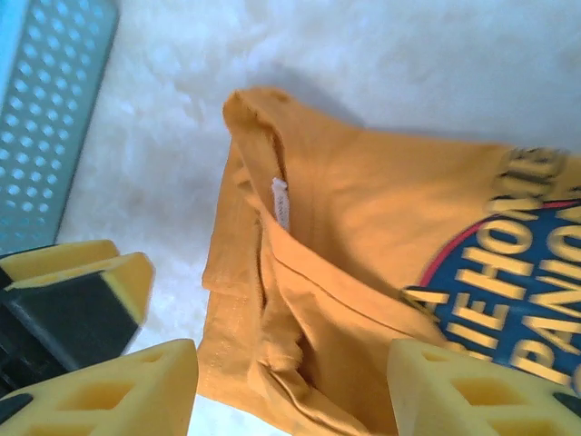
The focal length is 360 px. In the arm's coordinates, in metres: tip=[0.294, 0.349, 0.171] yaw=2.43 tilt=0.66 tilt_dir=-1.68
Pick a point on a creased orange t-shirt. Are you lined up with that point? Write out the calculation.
Creased orange t-shirt: pixel (338, 213)
Spot straight below the gripper: (374, 299)
Error right in the picture ≈ -0.025 m
Error up in the picture ≈ 0.051 m
Picture right, in the arm's axes = (cos(yaw), sin(yaw)) = (cos(2.43), sin(2.43)) = (-0.757, 0.653)
Picture up, in the arm's axes = (-sin(yaw), cos(yaw)) = (-0.653, -0.757)
Move = error right · picture right + error up · picture up = -0.025 · (-0.757, 0.653) + 0.051 · (-0.653, -0.757) = (-0.014, -0.055) m
Goal = tip + move = (0.294, 0.349) + (-0.014, -0.055) = (0.280, 0.294) m
Distance to move = √((-0.014)² + (-0.055)²) = 0.057 m
Lined up (within 0.02 m)? 0.057 ≥ 0.02, so no
